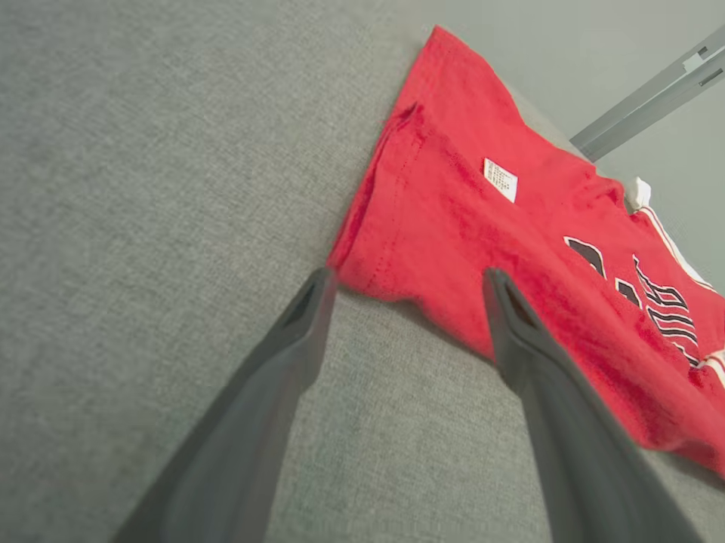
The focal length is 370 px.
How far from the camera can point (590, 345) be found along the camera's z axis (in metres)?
0.182

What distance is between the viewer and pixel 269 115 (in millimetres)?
161

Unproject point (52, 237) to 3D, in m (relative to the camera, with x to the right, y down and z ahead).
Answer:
(-0.089, -0.010, 0.111)

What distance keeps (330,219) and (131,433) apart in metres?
0.096

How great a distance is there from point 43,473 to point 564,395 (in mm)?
122

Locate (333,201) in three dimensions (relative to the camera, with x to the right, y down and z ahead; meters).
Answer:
(-0.012, -0.030, 0.159)

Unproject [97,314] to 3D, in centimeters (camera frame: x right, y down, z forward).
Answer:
(-7.4, 1.2, 10.9)

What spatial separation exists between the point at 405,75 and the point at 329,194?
0.122 m

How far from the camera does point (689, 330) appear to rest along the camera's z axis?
254 mm

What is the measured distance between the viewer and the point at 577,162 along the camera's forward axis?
0.275 m

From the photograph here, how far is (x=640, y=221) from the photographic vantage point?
1.027 feet

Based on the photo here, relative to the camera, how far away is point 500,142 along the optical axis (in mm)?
242

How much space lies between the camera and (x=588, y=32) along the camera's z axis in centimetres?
52.1

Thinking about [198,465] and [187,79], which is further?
[187,79]

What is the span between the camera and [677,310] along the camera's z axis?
0.264 metres

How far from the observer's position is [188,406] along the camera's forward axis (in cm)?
11.2

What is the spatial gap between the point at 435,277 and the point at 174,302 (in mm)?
98

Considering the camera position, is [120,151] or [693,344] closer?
[120,151]

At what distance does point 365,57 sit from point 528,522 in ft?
0.823

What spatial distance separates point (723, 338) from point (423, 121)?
0.357m

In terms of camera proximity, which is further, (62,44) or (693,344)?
(693,344)

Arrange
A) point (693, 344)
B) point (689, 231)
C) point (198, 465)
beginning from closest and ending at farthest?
point (198, 465), point (693, 344), point (689, 231)

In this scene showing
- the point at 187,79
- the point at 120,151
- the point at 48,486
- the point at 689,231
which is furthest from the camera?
the point at 689,231
